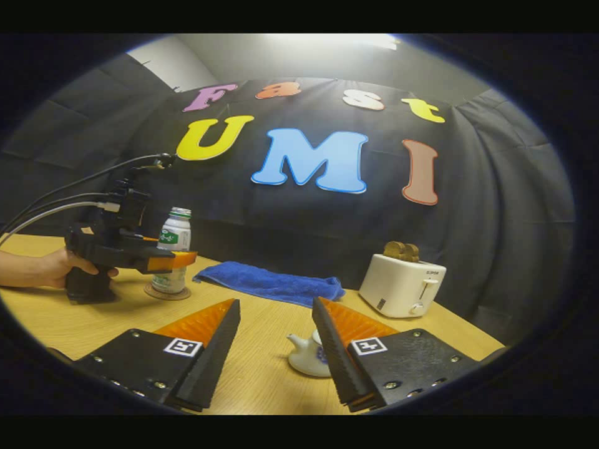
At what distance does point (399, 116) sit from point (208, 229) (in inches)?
35.88

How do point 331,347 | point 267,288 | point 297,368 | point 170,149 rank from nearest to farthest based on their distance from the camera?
point 331,347 < point 297,368 < point 267,288 < point 170,149

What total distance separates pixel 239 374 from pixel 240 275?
316mm

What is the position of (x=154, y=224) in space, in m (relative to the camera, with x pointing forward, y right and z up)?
(0.631, -0.570, 0.003)

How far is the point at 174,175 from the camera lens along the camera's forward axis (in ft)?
2.250

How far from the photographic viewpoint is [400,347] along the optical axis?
64mm

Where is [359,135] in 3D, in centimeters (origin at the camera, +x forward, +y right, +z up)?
(61.4, 22.3, 35.2)

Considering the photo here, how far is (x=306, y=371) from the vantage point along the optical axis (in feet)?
0.498

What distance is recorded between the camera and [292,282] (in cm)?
45.6

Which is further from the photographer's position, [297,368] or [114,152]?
[114,152]

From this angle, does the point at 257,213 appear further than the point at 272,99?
No

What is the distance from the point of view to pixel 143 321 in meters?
0.166

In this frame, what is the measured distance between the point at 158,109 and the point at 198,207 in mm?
823

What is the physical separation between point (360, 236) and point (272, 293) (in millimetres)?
324

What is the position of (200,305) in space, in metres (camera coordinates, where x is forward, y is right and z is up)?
(0.277, -0.162, -0.156)

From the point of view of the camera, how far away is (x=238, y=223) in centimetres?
64.4

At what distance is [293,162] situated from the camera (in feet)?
2.067

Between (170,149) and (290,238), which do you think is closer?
(290,238)

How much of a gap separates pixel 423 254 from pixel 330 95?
795 millimetres

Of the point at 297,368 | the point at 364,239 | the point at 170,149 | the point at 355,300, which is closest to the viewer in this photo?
the point at 297,368

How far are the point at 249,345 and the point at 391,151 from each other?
70.8cm

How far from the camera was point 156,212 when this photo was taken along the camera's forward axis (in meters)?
0.638

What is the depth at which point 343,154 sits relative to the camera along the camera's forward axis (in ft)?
1.995
